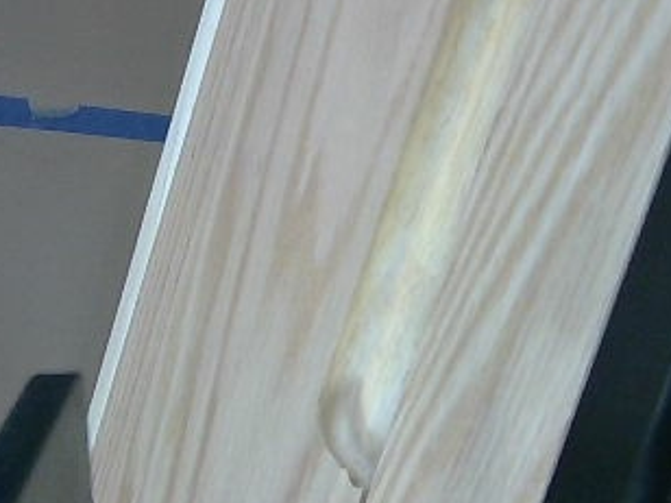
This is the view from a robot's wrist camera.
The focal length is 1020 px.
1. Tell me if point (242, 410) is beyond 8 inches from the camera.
yes
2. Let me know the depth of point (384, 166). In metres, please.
0.231 metres
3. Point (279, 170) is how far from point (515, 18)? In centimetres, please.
9.0 centimetres
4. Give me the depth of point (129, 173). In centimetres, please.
34.7 centimetres
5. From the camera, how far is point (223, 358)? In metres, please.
0.286 metres
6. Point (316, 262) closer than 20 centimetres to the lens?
no
